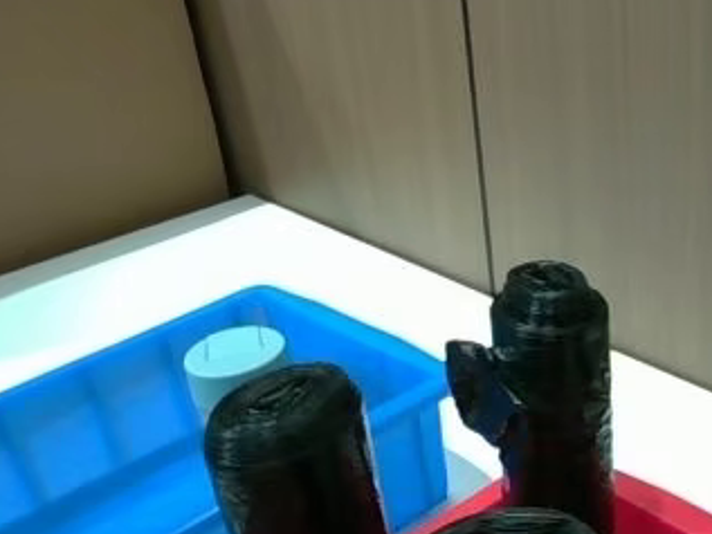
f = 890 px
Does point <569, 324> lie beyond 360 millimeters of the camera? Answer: no
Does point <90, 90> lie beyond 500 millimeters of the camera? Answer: yes
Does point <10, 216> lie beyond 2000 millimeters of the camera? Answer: no
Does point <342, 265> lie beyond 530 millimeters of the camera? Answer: yes
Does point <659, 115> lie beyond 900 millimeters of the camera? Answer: no
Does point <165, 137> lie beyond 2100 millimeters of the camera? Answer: no
